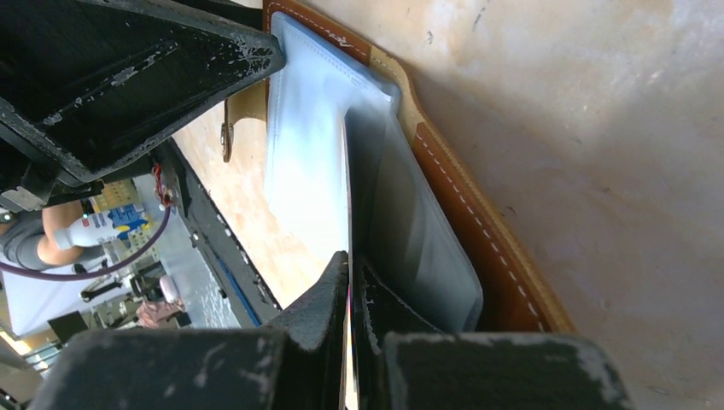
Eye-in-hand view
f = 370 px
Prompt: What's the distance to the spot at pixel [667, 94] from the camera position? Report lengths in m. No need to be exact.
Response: 0.06m

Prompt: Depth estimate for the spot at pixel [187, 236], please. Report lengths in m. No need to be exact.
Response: 0.47m

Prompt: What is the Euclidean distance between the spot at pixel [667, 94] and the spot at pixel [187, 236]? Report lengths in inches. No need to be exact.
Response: 20in

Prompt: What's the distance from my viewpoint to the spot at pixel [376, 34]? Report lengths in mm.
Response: 110mm

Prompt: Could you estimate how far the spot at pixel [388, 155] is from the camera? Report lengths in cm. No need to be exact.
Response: 11cm

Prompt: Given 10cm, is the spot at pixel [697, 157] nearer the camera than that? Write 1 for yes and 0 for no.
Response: 1

